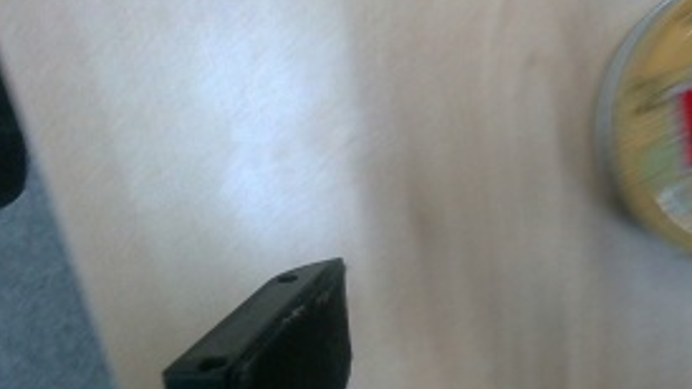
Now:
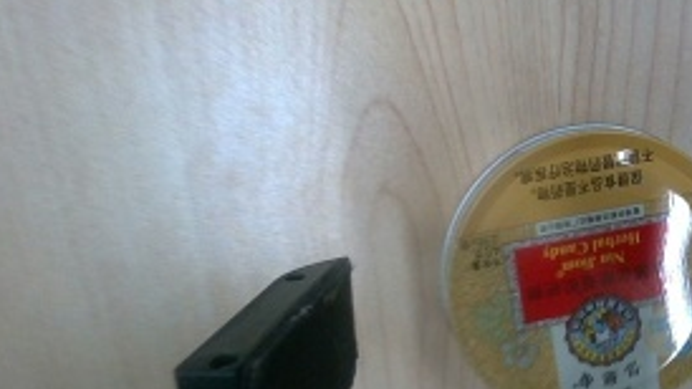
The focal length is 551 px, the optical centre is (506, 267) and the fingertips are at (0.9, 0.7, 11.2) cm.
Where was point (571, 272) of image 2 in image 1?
out of view
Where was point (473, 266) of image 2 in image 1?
[638, 111]
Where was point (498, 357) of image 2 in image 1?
[663, 201]
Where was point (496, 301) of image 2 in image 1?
[661, 145]
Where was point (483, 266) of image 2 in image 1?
[648, 110]
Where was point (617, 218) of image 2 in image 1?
out of view
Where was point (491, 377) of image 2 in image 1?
[655, 223]
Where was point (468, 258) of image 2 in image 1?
[633, 103]
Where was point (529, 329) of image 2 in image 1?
out of view
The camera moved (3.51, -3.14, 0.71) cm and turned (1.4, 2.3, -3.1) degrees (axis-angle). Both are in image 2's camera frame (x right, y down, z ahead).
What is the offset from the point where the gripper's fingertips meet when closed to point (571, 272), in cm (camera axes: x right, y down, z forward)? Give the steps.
Same point in image 1: out of view, so can't triangulate
Estimated depth: about 12.4 cm
Right of the camera = (x - centre x) * depth / focal length = (571 - 506) * 12.4 / 551 = 1.5 cm
Down from the camera = (y - centre y) * depth / focal length = (272 - 267) * 12.4 / 551 = 0.1 cm
From the fingertips = (right, down, depth) - fingertips = (1.5, 0.1, 12.4) - (0.9, 0.7, 11.2) = (0.6, -0.6, 1.2) cm
Is that point where the fingertips would close? maybe
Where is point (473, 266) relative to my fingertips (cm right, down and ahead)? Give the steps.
Same point in image 1: (638, 111)
Lens distortion: small
Corrected for the turn = (638, 111) rotated by (-1.4, -2.3, 3.1) degrees = (622, 133)
Disparity in x = 622 - 473 = 149 px
Pixels from centre = 622 - 506 = 116 px
Depth = (focal length * move right - pixels from centre * move ahead) / disparity = (551 * 3.51 - 116 * 0.71) / 149 = (1934.01 - 82.36) / 149 = 1851.65 / 149 = 12.4 cm
Right of the camera = (x - centre x) * depth / focal length = (473 - 506) * 12.4 / 551 = -0.7 cm
Down from the camera = (y - centre y) * depth / focal length = (266 - 267) * 12.4 / 551 = 0.0 cm
From the fingertips = (right, down, depth) - fingertips = (-0.7, 0.0, 12.4) - (0.9, 0.7, 11.2) = (-1.6, -0.7, 1.2) cm
Is that point where the fingertips would close? maybe
